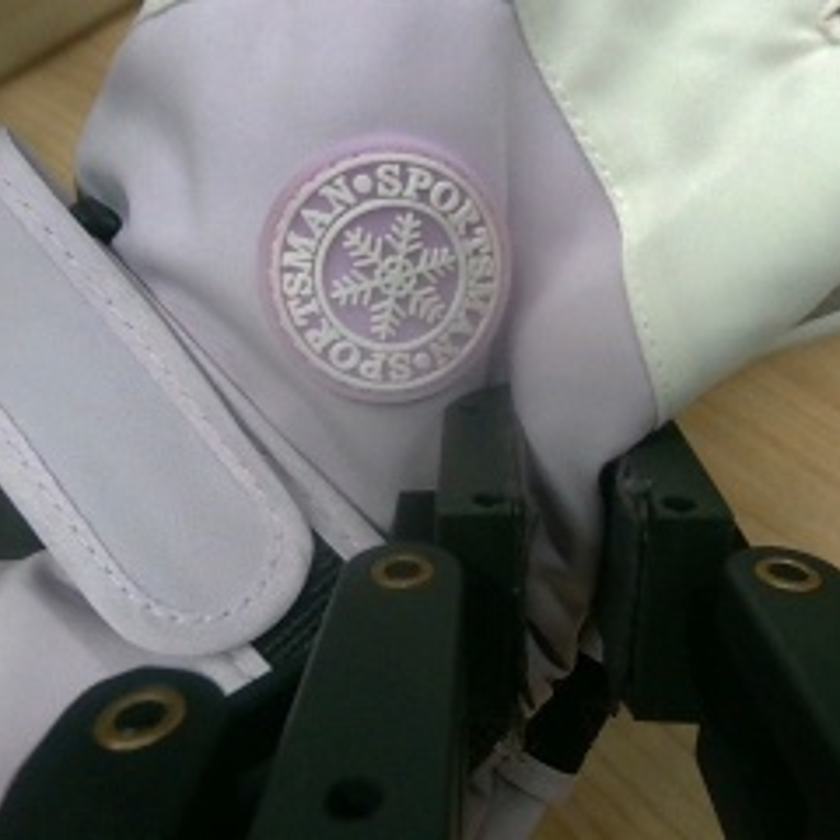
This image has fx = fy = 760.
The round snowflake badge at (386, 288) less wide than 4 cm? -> yep
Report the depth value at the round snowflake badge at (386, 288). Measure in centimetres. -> 7.9 cm
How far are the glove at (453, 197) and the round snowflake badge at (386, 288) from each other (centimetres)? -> 1.1 cm
